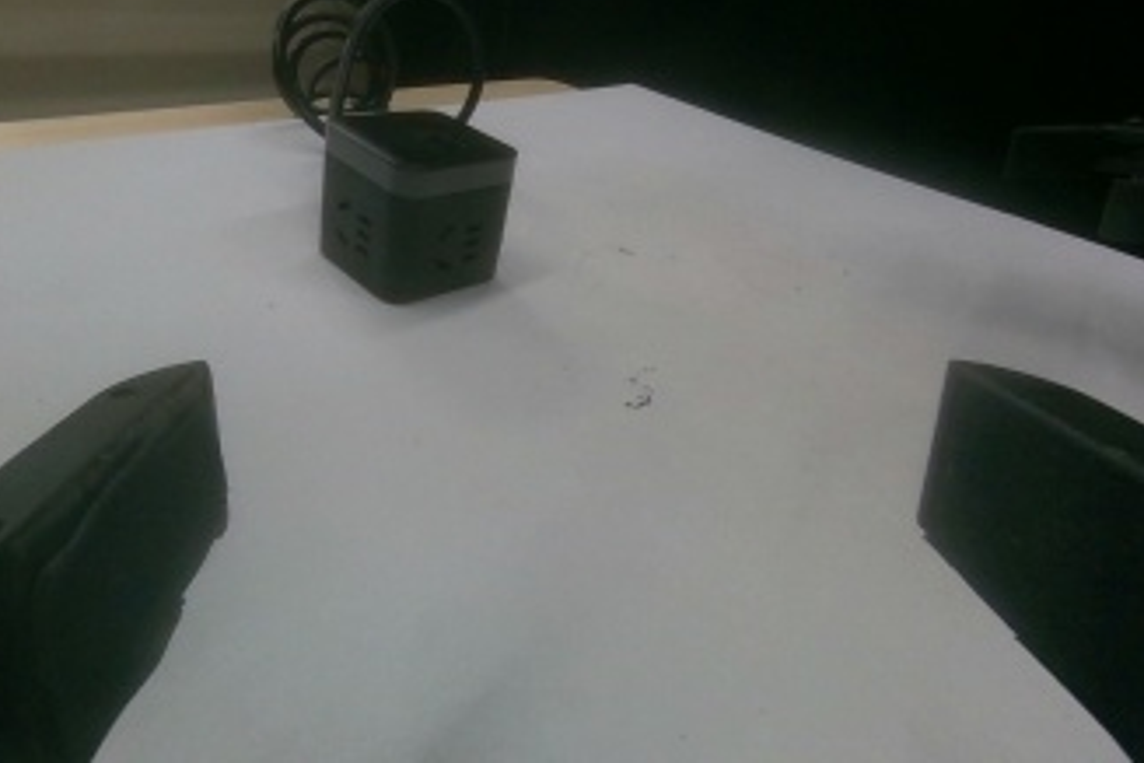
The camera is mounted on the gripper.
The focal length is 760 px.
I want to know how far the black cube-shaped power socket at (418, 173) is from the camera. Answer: 27.1 cm
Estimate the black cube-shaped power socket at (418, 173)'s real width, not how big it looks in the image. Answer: 7.3 cm
